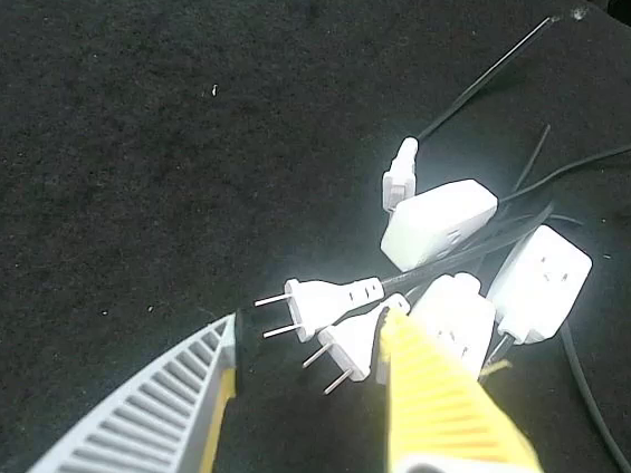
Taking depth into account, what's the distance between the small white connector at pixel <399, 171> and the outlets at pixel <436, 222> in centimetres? 3.6 centimeters
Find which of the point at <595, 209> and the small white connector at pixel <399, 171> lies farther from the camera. The point at <595, 209>
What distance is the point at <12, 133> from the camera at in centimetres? 20.8 centimeters
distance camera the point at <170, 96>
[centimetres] 23.8 centimeters
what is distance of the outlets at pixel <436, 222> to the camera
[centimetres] 20.6 centimeters
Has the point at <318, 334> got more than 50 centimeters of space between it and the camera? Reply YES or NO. NO
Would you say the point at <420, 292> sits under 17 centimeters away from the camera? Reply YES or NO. NO
